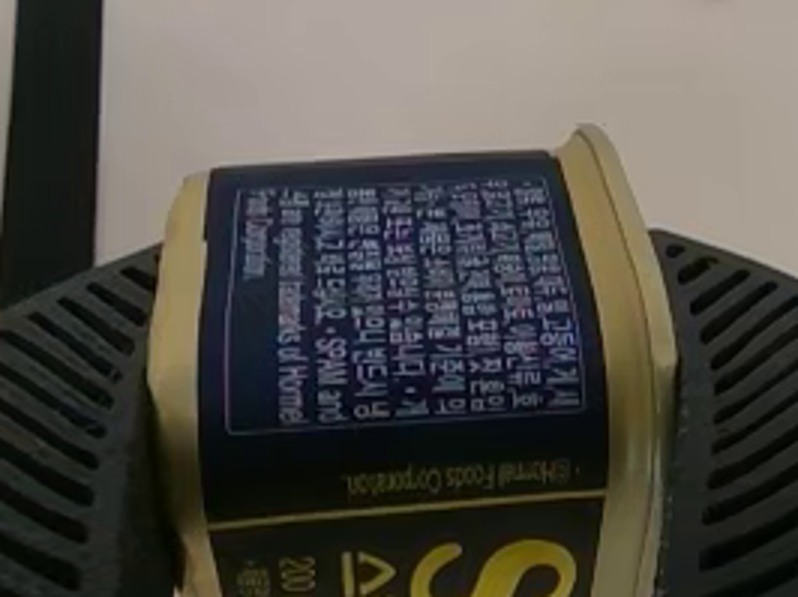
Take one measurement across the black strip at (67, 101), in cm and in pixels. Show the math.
Physical size ≈ 2.4 cm
Endpoints: (11, 98), (101, 104)
Size in pixels = sqrt((101 - 11)^2 + (104 - 98)^2) = 90 px
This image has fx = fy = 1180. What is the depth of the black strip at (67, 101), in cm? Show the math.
Distance from the camera = focal length * physical size / size in pixels = 1180 * 2.4 / 90 = 31.5 cm
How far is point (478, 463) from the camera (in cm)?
9.9
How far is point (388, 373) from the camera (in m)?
0.099
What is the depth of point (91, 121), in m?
0.322
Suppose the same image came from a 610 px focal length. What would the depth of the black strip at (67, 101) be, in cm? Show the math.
Distance from the camera = focal length * physical size / size in pixels = 610 * 2.4 / 90 = 16.3 cm
